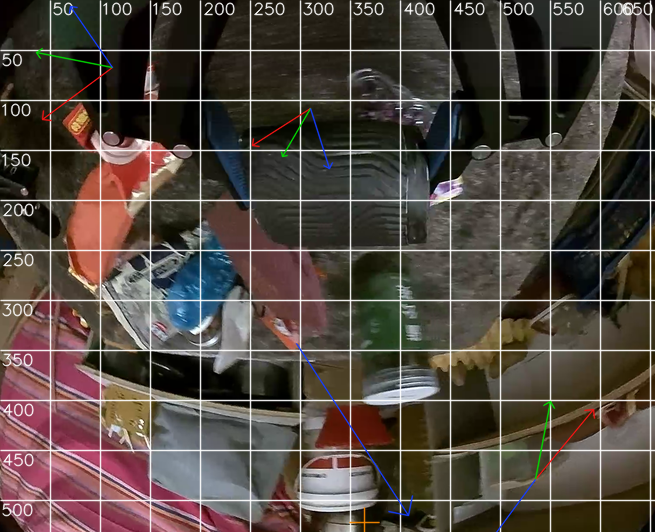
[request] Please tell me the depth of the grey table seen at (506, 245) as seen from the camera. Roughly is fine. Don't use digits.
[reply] two hundred thirty-two millimetres
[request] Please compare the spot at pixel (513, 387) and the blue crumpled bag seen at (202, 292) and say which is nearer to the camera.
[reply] the blue crumpled bag seen at (202, 292)
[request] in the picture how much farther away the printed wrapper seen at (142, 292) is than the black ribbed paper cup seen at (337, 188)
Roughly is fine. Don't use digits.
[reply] eighty-three millimetres
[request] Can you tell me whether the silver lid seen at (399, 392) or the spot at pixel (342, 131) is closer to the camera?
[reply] the spot at pixel (342, 131)
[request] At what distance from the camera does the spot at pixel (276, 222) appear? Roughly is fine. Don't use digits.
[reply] one hundred ten millimetres
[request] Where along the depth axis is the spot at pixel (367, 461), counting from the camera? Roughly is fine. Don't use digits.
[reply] seven hundred sixty-two millimetres
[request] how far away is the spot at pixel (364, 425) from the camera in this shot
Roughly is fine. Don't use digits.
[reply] six hundred fifty-four millimetres
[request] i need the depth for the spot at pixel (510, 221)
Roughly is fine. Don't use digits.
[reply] two hundred seven millimetres
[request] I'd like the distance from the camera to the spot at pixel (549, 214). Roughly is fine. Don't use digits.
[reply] one hundred ninety-seven millimetres
